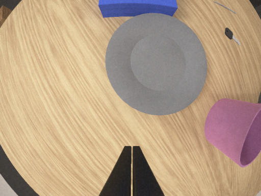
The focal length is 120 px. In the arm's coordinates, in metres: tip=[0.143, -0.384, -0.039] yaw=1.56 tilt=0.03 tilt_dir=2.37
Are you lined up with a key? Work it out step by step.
Key: pixel (231, 35)
Spot straight below the gripper: (131, 129)
Error right in the image ≈ 0.192 m
Error up in the image ≈ 0.167 m
Image right, in the arm's axes = (cos(yaw), sin(yaw)) = (cos(1.56), sin(1.56)) = (0.011, 1.000)
Image up, in the arm's axes = (-sin(yaw), cos(yaw)) = (-1.000, 0.011)
Move = error right · image right + error up · image up = 0.192 · (0.011, 1.000) + 0.167 · (-1.000, 0.011) = (-0.165, 0.194) m
New position = tip + move = (0.143, -0.384) + (-0.165, 0.194) = (-0.022, -0.190) m
Length of the move = √((-0.165)² + 0.194²) = 0.255 m
Lined up (within 0.02 m)? 0.255 ≥ 0.02, so no
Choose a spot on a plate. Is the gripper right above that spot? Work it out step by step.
Plate: pixel (156, 63)
Spot straight below the gripper: (131, 129)
Error right in the image ≈ 0.033 m
Error up in the image ≈ 0.092 m
Image right, in the arm's axes = (cos(yaw), sin(yaw)) = (cos(1.56), sin(1.56)) = (0.011, 1.000)
Image up, in the arm's axes = (-sin(yaw), cos(yaw)) = (-1.000, 0.011)
Move = error right · image right + error up · image up = 0.033 · (0.011, 1.000) + 0.092 · (-1.000, 0.011) = (-0.092, 0.034) m
New position = tip + move = (0.143, -0.384) + (-0.092, 0.034) = (0.051, -0.350) m
Length of the move = √((-0.092)² + 0.034²) = 0.098 m
Lined up (within 0.02 m)? 0.098 ≥ 0.02, so no
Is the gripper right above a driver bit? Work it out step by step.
Driver bit: pixel (225, 7)
Spot straight below the gripper: (131, 129)
Error right in the image ≈ 0.201 m
Error up in the image ≈ 0.243 m
Image right, in the arm's axes = (cos(yaw), sin(yaw)) = (cos(1.56), sin(1.56)) = (0.011, 1.000)
Image up, in the arm's axes = (-sin(yaw), cos(yaw)) = (-1.000, 0.011)
Move = error right · image right + error up · image up = 0.201 · (0.011, 1.000) + 0.243 · (-1.000, 0.011) = (-0.241, 0.204) m
New position = tip + move = (0.143, -0.384) + (-0.241, 0.204) = (-0.098, -0.180) m
Length of the move = √((-0.241)² + 0.204²) = 0.316 m
Lined up (within 0.02 m)? 0.316 ≥ 0.02, so no
